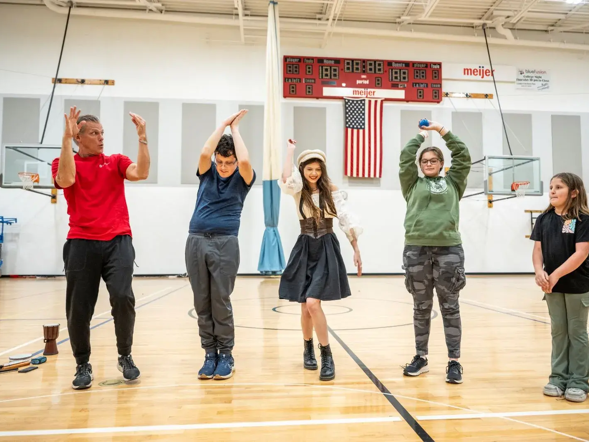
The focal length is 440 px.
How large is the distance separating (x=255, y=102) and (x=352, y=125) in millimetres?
2511

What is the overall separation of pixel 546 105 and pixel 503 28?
233 centimetres

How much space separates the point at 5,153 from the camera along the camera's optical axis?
30.3 feet

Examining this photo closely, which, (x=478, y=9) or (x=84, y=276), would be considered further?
(x=478, y=9)

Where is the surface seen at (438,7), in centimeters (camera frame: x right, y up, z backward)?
(361, 535, -1096)

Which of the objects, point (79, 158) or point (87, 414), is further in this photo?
point (79, 158)

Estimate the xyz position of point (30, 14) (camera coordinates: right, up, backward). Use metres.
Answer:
(-6.41, 5.02, -10.80)

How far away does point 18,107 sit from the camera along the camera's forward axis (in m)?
10.6

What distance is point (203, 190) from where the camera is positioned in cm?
280

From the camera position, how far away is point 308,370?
2.81 metres

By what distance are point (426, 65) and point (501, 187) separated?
373 centimetres

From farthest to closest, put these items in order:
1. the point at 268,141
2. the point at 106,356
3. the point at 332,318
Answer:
the point at 268,141 → the point at 332,318 → the point at 106,356

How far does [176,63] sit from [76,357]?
32.6ft

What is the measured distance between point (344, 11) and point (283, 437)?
11.3 m

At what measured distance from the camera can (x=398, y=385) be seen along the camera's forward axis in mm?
2502

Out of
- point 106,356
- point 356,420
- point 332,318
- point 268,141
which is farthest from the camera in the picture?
point 268,141

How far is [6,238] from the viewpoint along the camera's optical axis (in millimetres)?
10411

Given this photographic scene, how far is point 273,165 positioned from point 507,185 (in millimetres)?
5503

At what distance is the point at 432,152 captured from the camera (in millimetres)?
2736

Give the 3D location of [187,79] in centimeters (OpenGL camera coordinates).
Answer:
(-268, 353, -1105)

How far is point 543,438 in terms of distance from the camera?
1.78 m

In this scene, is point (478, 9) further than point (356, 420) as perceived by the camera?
Yes

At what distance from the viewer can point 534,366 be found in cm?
289
